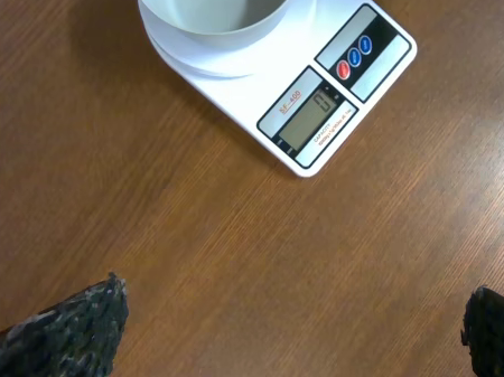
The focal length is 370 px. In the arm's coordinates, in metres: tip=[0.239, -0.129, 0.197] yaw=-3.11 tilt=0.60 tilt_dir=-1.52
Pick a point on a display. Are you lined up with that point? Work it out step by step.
Display: at (317, 109)
Going straight down, the gripper lands at: (303, 252)
Error right in the image ≈ 0.011 m
Error up in the image ≈ 0.116 m
Image right, in the arm's axes = (cos(yaw), sin(yaw)) = (cos(-3.11), sin(-3.11)) = (-1.000, -0.032)
Image up, in the arm's axes = (-sin(yaw), cos(yaw)) = (0.032, -1.000)
Move = error right × image right + error up × image up = 0.011 × (-1.000, -0.032) + 0.116 × (0.032, -1.000) = (-0.007, -0.116) m
Target = tip + move = (0.239, -0.129) + (-0.007, -0.116) = (0.232, -0.245) m
Distance to move = √((-0.007)² + (-0.116)²) = 0.116 m
Lined up (within 0.02 m)? 0.116 ≥ 0.02, so no
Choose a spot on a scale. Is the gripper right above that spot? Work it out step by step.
Scale: at (297, 85)
Going straight down, the gripper lands at: (303, 252)
Error right in the image ≈ -0.006 m
Error up in the image ≈ 0.134 m
Image right, in the arm's axes = (cos(yaw), sin(yaw)) = (cos(-3.11), sin(-3.11)) = (-1.000, -0.032)
Image up, in the arm's axes = (-sin(yaw), cos(yaw)) = (0.032, -1.000)
Move = error right × image right + error up × image up = -0.006 × (-1.000, -0.032) + 0.134 × (0.032, -1.000) = (0.010, -0.134) m
Target = tip + move = (0.239, -0.129) + (0.010, -0.134) = (0.249, -0.263) m
Distance to move = √(0.010² + (-0.134)²) = 0.134 m
Lined up (within 0.02 m)? 0.134 ≥ 0.02, so no
